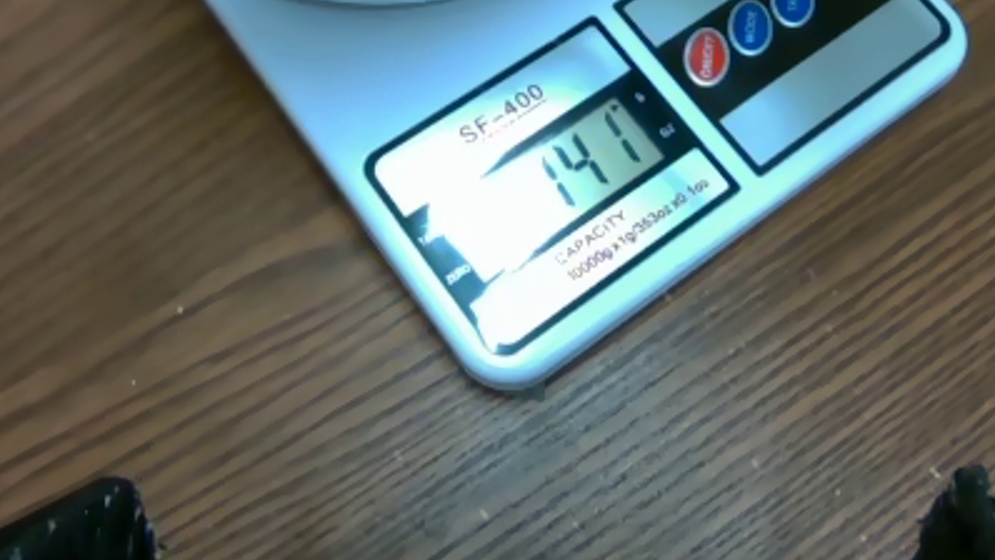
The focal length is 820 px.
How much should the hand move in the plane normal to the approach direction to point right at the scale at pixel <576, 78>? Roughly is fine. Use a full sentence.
To center the scale at pixel <576, 78> on the tool axis, the gripper moves 1 cm to the right and 2 cm up.
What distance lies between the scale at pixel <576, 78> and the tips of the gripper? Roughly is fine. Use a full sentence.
The gap from the gripper tips to the scale at pixel <576, 78> is around 12 cm.
